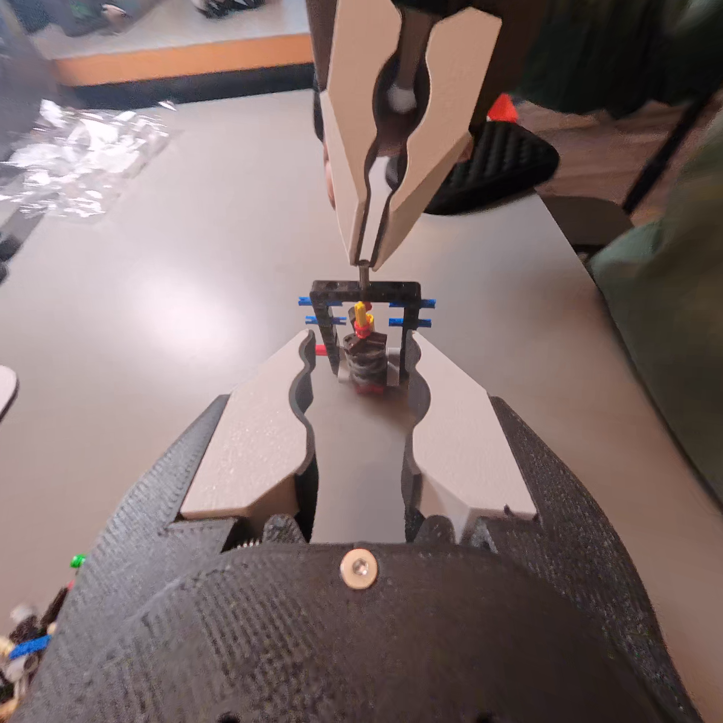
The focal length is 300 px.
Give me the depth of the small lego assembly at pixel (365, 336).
About 16.0 centimeters.

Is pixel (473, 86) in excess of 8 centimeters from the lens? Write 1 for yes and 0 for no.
1

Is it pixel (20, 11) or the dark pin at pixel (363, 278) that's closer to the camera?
The dark pin at pixel (363, 278).

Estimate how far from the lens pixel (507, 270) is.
About 27.0 centimeters.

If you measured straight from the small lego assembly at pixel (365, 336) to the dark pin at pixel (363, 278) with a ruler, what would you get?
About 3.1 centimeters.

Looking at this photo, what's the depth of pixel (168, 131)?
About 45.5 centimeters.

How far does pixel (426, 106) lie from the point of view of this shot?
About 12.1 centimeters.

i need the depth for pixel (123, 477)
About 19.7 centimeters.

